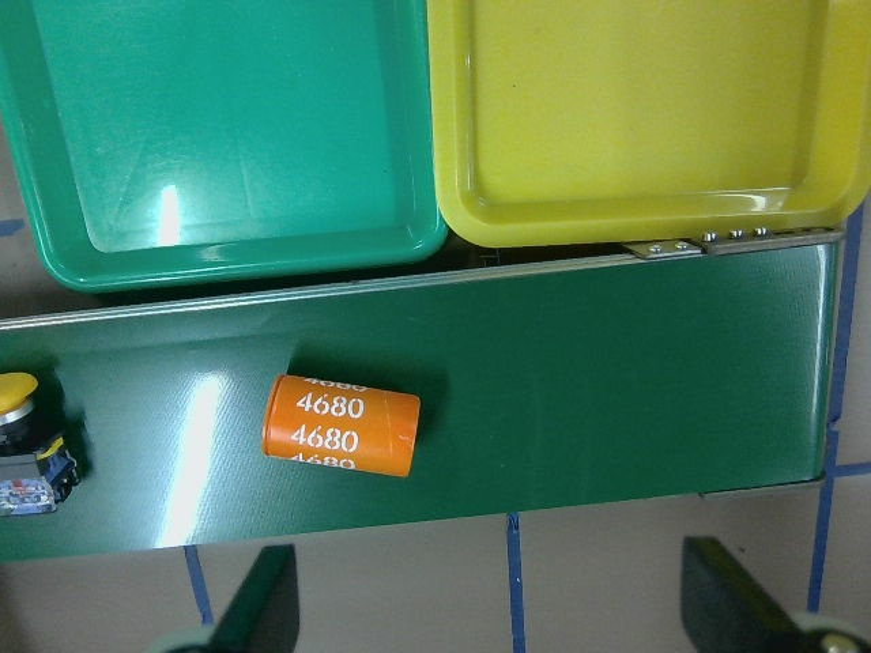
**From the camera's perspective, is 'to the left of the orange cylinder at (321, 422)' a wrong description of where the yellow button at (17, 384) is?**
no

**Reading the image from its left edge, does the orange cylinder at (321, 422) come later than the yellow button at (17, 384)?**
yes

